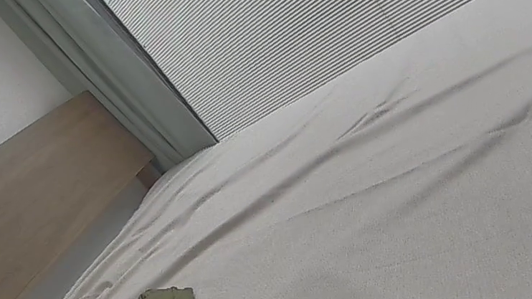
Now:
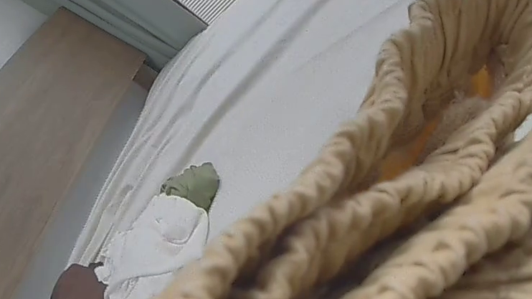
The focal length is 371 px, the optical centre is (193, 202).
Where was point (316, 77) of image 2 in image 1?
[305, 233]
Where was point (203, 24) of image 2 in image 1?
[213, 140]
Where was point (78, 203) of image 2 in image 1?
[55, 282]
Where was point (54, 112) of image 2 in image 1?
[54, 189]
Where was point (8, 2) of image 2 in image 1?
[39, 71]
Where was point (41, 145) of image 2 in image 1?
[34, 218]
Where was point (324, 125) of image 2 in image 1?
[303, 284]
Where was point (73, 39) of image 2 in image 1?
[89, 124]
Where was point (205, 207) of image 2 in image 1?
out of view
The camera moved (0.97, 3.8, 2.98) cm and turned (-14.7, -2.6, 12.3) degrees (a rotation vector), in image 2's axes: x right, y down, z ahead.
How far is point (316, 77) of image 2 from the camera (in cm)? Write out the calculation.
In image 1: (305, 233)
Lens distortion: too large to triangulate
Estimated depth ~ 42.4 cm
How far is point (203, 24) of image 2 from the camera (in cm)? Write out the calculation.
In image 1: (213, 140)
Lens distortion: too large to triangulate
Estimated depth ~ 123.7 cm
